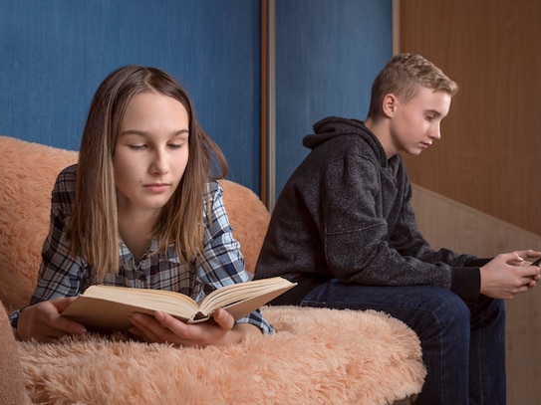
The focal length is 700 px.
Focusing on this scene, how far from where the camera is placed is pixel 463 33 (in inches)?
99.2

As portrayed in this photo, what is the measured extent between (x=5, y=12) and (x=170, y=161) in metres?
0.86

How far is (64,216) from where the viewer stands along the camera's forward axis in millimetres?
1234

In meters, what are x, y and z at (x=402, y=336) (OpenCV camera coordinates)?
(0.26, 0.27, 1.39)

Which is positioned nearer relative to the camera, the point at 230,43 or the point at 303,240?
the point at 303,240

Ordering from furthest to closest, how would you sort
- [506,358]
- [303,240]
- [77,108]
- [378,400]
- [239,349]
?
[506,358] > [77,108] > [303,240] > [378,400] > [239,349]

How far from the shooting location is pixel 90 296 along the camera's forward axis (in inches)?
33.8

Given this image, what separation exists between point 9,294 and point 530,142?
5.78 feet

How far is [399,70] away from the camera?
1793mm

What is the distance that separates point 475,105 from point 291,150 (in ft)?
2.30

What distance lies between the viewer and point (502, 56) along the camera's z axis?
2.45m

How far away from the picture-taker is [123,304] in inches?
35.0

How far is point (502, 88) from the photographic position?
244 cm

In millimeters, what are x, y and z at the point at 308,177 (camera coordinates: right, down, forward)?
(89, -58, 1630)

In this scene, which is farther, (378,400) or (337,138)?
(337,138)

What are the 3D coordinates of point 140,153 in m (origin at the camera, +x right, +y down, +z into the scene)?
(-0.22, -0.08, 1.16)

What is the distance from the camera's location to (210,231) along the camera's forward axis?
1.25 meters

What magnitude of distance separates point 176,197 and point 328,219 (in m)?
0.43

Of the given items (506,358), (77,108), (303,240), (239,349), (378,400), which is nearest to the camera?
(239,349)

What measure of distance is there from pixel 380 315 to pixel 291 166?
1346 millimetres

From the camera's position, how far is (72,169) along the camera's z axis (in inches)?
51.1

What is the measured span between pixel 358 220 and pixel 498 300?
481 millimetres
